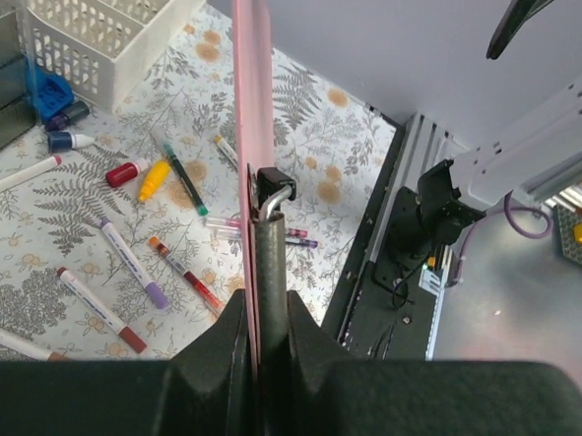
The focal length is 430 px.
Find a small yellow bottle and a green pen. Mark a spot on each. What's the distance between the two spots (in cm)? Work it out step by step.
Small yellow bottle: at (160, 169), depth ≈ 53.1 cm
Green pen: at (157, 133), depth ≈ 57.8 cm
Difference in the image plane ≈ 6.0 cm
Depth difference = 57.8 - 53.1 = 4.7 cm
Straight-line distance = √(difference in the image plane² + depth difference²) = √(6.0² + 4.7²) = 7.6 cm
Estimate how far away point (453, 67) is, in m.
0.753
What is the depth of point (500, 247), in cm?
74.0
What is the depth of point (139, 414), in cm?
3.2
